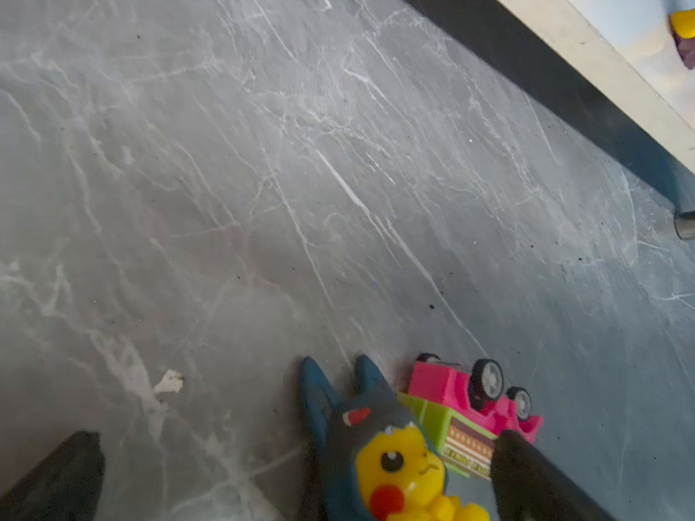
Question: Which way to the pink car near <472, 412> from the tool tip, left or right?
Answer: right

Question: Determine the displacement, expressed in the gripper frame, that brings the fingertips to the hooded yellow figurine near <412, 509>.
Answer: 1.2 inches to the right, 0.8 inches down, 0.0 inches forward

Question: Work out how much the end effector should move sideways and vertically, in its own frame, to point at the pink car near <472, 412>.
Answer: 2.4 inches to the right, 1.2 inches down

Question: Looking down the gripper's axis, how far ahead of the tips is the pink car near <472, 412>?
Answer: around 1.4 inches

